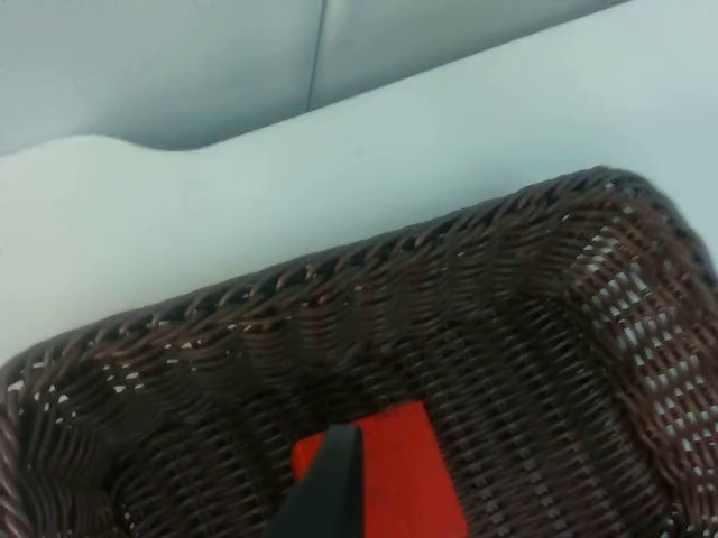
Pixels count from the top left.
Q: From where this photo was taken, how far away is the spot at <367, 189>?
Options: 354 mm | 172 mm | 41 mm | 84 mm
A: 354 mm
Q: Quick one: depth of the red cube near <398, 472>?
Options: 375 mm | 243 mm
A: 243 mm
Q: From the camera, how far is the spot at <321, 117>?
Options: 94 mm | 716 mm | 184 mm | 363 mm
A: 363 mm
